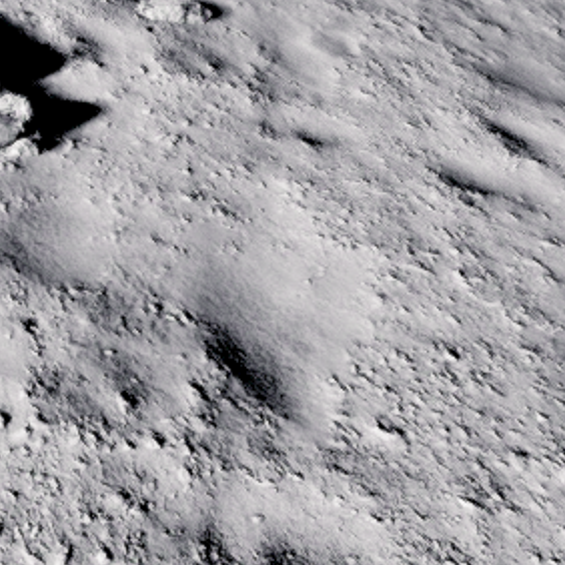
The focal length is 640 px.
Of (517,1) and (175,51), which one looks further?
(517,1)

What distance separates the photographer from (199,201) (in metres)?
5.13

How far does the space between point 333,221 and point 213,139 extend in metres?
1.37

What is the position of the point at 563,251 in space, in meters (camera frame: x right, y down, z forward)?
(2.15, -0.16, 5.71)

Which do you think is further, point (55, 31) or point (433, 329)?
point (55, 31)

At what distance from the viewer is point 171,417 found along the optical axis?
3.49 m

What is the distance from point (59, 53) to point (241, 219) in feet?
8.91

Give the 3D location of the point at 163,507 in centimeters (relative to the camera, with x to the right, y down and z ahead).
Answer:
(-59, 113, 304)

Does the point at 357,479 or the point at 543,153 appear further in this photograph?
the point at 543,153

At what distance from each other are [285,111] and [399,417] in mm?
3578

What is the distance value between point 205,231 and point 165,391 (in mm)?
1586

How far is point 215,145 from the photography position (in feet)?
19.0

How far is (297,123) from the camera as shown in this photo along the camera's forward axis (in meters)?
6.40

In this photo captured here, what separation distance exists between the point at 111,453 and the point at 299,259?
7.19 feet

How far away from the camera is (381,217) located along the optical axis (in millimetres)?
5489

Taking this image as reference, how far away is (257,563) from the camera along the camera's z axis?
2.94m

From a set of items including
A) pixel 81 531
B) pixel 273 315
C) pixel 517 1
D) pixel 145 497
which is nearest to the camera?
pixel 81 531

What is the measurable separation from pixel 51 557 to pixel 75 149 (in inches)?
138

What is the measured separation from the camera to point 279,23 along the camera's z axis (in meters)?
7.73

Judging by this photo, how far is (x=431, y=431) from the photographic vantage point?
3.85 metres

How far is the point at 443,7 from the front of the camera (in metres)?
9.07

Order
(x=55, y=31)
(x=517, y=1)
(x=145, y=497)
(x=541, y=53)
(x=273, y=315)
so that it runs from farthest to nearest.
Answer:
(x=517, y=1) > (x=541, y=53) > (x=55, y=31) > (x=273, y=315) > (x=145, y=497)

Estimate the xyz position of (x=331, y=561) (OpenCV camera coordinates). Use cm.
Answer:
(25, 137, 304)
